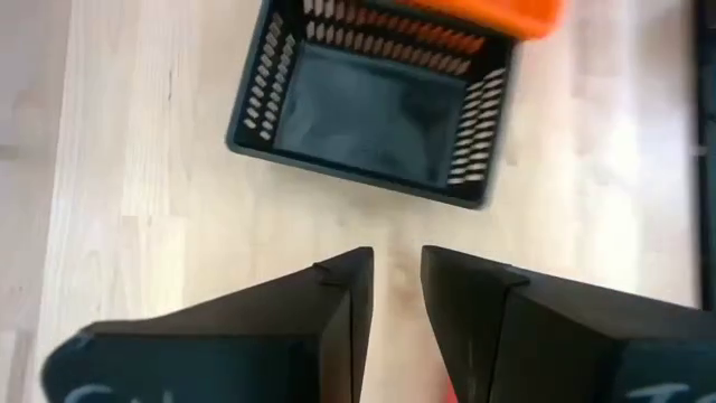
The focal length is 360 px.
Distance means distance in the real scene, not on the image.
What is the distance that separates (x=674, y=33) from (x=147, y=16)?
1.354 ft

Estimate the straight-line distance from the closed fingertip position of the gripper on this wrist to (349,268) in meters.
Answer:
0.029

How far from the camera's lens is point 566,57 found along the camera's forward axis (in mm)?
282

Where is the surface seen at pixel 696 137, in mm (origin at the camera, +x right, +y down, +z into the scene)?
(266, -54, 284)

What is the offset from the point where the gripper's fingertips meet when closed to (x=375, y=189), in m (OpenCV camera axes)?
(0.000, -0.030, 0.152)

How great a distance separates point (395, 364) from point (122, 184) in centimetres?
22.7

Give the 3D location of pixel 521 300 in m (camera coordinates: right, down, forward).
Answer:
(0.027, 0.016, 0.060)

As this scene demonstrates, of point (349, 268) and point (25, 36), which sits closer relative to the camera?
point (349, 268)

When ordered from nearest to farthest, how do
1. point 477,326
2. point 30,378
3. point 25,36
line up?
point 477,326, point 30,378, point 25,36

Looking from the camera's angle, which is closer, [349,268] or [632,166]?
[349,268]

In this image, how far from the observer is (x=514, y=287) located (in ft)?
0.210

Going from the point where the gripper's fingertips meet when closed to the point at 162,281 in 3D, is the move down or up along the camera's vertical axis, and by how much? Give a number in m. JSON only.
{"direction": "down", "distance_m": 0.032}

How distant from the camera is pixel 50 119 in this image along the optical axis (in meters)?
0.253

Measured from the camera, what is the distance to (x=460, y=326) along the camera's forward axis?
0.081 m

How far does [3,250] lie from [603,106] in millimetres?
440

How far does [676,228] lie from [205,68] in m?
0.375

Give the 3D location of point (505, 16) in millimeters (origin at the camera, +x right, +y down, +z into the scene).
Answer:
(83, -108, 206)

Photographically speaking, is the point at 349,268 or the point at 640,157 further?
the point at 640,157

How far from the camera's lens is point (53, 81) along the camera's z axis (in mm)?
256

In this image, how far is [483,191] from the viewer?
21.2 centimetres

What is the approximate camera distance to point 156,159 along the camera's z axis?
254mm

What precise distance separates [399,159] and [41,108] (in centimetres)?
25.6

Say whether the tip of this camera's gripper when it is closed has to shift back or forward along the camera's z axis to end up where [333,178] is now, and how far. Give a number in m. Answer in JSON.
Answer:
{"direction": "forward", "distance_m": 0.151}

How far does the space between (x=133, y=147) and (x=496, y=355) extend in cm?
27.3

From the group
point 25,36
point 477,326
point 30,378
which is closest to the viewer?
point 477,326

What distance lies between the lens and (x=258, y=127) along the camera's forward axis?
230 mm

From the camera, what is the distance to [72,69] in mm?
257
